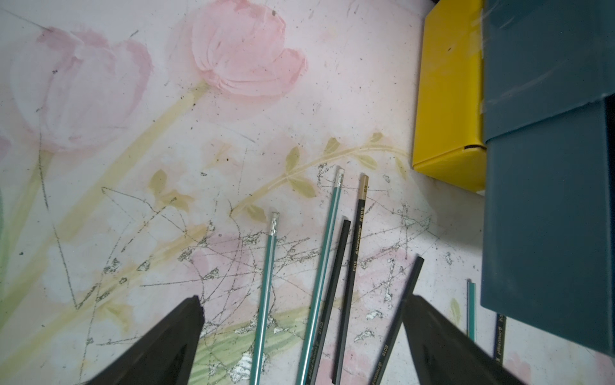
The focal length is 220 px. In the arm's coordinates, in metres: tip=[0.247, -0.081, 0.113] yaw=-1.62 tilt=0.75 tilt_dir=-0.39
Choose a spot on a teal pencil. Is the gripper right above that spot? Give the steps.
Teal pencil: pixel (310, 329)
Spot straight below the gripper: (270, 277)
Offset right in the image ≈ 0.037 m
Offset up in the image ≈ -0.041 m
Image right, in the arm's axes = (cos(yaw), sin(yaw)) = (cos(-1.62), sin(-1.62)) = (-0.049, -0.999)
Image up, in the arm's axes = (-sin(yaw), cos(yaw)) = (0.999, -0.049)
Move = offset right × image right + offset up × image up = 0.037 × (-0.049, -0.999) + (-0.041) × (0.999, -0.049) = (-0.043, -0.035) m
New position = tip + move = (0.247, -0.081) + (-0.043, -0.035) = (0.204, -0.116) m
Length of the move = √((-0.043)² + (-0.035)²) = 0.055 m
Lined up (within 0.02 m)? 0.055 ≥ 0.02, so no
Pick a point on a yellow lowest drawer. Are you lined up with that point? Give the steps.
Yellow lowest drawer: pixel (449, 155)
Spot straight below the gripper: (270, 277)
Offset right in the image ≈ 0.155 m
Offset up in the image ≈ 0.101 m
Image right, in the arm's axes = (cos(yaw), sin(yaw)) = (cos(-1.62), sin(-1.62)) = (-0.049, -0.999)
Image up, in the arm's axes = (-sin(yaw), cos(yaw)) = (0.999, -0.049)
Move = offset right × image right + offset up × image up = 0.155 × (-0.049, -0.999) + 0.101 × (0.999, -0.049) = (0.093, -0.160) m
New position = tip + move = (0.247, -0.081) + (0.093, -0.160) = (0.340, -0.241) m
Length of the move = √(0.093² + (-0.160)²) = 0.185 m
Lined up (within 0.02 m)? 0.185 ≥ 0.02, so no
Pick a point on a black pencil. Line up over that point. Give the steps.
Black pencil: pixel (383, 358)
Spot straight below the gripper: (270, 277)
Offset right in the image ≈ 0.108 m
Offset up in the image ≈ -0.072 m
Image right, in the arm's axes = (cos(yaw), sin(yaw)) = (cos(-1.62), sin(-1.62)) = (-0.049, -0.999)
Image up, in the arm's axes = (-sin(yaw), cos(yaw)) = (0.999, -0.049)
Move = offset right × image right + offset up × image up = 0.108 × (-0.049, -0.999) + (-0.072) × (0.999, -0.049) = (-0.077, -0.104) m
New position = tip + move = (0.247, -0.081) + (-0.077, -0.104) = (0.170, -0.185) m
Length of the move = √((-0.077)² + (-0.104)²) = 0.129 m
Lined up before the move (within 0.02 m)? 0.129 ≥ 0.02, so no
